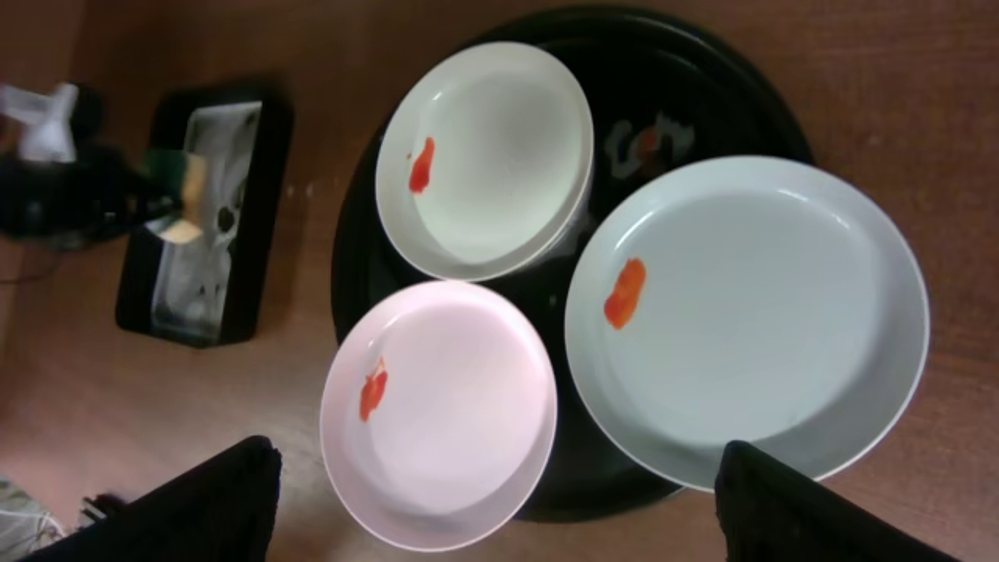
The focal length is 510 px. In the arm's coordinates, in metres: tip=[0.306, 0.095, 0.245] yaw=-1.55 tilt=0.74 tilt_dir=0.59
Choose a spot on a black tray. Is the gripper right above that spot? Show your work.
Black tray: at (686, 63)
Spot straight below the gripper: (672, 400)
Error right in the picture ≈ 0.021 m
Error up in the picture ≈ 0.222 m
Picture right, in the arm's axes = (cos(yaw), sin(yaw)) = (cos(-1.55), sin(-1.55)) = (0.021, -1.000)
Picture up, in the arm's axes = (-sin(yaw), cos(yaw)) = (1.000, 0.021)
Move = error right × picture right + error up × picture up = 0.021 × (0.021, -1.000) + 0.222 × (1.000, 0.021) = (0.222, -0.016) m
New position = tip + move = (0.306, 0.095) + (0.222, -0.016) = (0.528, 0.079) m
Length of the move = √(0.222² + (-0.016)²) = 0.223 m
Lined up (within 0.02 m)? 0.223 ≥ 0.02, so no
